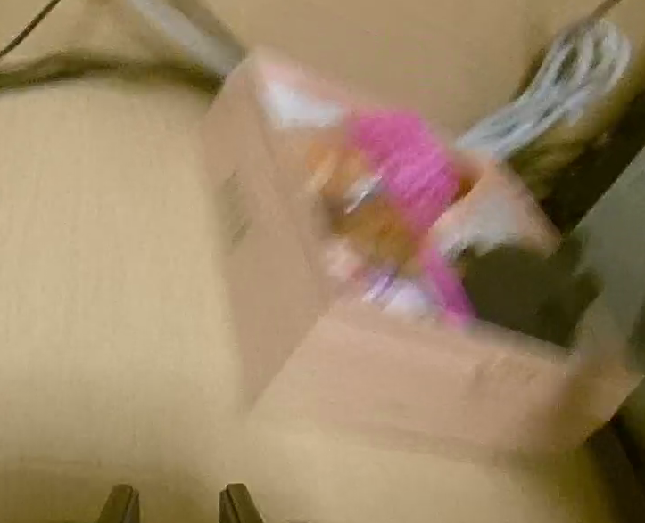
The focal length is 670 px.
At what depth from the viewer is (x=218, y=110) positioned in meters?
0.368

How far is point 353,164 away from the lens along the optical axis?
0.997 ft

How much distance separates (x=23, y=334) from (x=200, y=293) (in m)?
0.088

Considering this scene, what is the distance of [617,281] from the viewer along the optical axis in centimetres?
41.5

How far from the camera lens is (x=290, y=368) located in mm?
236

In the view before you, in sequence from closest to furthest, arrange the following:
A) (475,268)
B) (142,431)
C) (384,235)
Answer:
(142,431) → (384,235) → (475,268)

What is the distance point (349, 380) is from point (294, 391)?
2.1cm

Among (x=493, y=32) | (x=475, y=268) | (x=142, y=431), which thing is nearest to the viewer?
(x=142, y=431)

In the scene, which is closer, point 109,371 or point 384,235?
point 109,371

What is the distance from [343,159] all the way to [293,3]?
0.140 meters

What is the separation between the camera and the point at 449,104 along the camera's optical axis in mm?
469

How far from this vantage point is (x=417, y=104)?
46.2cm

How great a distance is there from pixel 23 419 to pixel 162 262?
11.2cm

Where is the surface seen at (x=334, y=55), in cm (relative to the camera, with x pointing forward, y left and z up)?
(41.9, -1.2, 13.2)

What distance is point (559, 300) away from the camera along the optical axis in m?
0.322

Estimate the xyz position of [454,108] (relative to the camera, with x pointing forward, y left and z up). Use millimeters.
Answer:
(471, -98, 111)

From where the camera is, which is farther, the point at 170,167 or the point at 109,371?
the point at 170,167

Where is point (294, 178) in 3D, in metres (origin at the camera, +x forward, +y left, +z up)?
(0.267, 0.010, 0.033)

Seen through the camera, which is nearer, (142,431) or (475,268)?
(142,431)

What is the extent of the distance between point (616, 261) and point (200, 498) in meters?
0.328

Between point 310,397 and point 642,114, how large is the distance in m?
0.333

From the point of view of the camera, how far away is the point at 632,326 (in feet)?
1.298

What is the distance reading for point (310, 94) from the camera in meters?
0.380
